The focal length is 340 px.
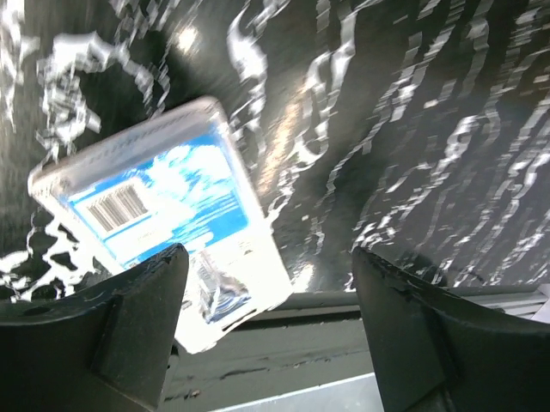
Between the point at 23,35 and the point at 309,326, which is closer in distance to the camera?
the point at 23,35

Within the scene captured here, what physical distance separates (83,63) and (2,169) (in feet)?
0.214

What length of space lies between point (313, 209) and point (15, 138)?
190 millimetres

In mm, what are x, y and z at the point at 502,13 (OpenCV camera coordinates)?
(166, -144, 244)

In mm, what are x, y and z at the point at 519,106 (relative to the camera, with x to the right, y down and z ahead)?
(230, -97, 313)

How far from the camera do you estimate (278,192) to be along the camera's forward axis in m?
0.241

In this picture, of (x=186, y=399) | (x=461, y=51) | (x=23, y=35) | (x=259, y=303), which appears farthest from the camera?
(x=186, y=399)

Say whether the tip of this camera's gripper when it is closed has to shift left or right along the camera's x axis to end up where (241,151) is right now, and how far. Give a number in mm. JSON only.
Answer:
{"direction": "left", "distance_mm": 20}

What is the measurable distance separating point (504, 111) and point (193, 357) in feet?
1.186

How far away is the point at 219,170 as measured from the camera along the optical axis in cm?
18.8

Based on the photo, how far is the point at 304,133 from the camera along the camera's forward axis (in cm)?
22.4

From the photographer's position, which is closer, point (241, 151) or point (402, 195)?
point (241, 151)

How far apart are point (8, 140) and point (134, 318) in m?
0.124

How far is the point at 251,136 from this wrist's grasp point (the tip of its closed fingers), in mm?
89

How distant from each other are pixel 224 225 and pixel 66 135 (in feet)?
0.316

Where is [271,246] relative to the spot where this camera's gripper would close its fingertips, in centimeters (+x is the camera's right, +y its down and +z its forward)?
(-0.2, 1.0, 11.5)

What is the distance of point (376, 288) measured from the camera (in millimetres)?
116

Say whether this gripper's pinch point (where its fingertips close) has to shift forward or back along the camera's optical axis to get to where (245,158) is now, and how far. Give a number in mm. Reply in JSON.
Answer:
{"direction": "forward", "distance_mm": 66}

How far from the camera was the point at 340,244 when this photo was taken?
1.001ft

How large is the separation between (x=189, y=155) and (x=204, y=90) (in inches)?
1.46

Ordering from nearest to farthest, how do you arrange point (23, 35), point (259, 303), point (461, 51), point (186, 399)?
point (23, 35) → point (461, 51) → point (259, 303) → point (186, 399)

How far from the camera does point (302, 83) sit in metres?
0.204

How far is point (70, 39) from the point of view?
0.475 ft

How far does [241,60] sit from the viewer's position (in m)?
0.181

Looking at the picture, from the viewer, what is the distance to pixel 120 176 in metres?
0.168

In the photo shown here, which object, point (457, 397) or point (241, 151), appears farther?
point (241, 151)

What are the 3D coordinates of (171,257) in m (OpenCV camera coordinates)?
(-0.038, 0.018, 0.123)
